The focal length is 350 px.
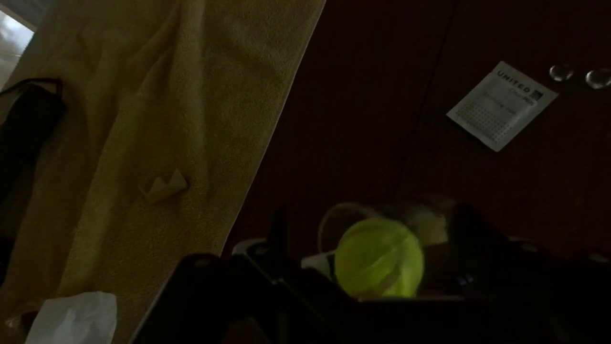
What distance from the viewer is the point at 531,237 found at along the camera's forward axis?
1.007 ft

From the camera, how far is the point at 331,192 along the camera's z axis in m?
0.386

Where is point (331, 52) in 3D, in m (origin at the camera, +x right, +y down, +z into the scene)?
(0.030, -0.155, 0.445)

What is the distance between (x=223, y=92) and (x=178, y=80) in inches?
3.17

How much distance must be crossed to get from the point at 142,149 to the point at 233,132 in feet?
0.462

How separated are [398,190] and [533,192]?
0.390ft

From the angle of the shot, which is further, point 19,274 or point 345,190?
point 19,274

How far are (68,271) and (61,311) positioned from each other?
6.4 centimetres

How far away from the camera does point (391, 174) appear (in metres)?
0.369

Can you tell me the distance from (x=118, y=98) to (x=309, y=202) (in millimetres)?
355

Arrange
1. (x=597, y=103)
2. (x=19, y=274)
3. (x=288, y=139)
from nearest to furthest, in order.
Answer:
(x=597, y=103), (x=288, y=139), (x=19, y=274)

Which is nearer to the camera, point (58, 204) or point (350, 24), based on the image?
point (350, 24)

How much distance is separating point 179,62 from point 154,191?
200 millimetres

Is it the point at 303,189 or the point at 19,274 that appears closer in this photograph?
the point at 303,189

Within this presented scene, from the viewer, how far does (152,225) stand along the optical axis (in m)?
0.443

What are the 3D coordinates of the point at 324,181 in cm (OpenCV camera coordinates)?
(1.9, 0.8, 39.3)

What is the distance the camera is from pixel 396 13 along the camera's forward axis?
0.429m

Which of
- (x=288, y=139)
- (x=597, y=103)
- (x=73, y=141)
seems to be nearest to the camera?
(x=597, y=103)

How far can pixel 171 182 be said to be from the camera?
1.419 feet

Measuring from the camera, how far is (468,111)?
1.171ft

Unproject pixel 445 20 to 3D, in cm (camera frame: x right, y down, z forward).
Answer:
(15.7, -17.7, 40.2)

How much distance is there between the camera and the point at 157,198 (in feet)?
1.461

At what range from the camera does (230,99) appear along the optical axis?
470 millimetres
